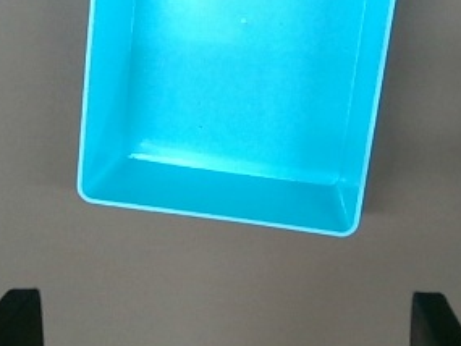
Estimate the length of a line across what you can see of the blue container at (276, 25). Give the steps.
Actual size: about 24.5 cm
Opposite edges: (91, 1), (386, 40)
Apparent size = sqrt((386 - 91)^2 + (40 - 1)^2) = 298 px
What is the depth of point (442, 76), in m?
0.605
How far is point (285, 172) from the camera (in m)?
0.628
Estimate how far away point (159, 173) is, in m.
0.609
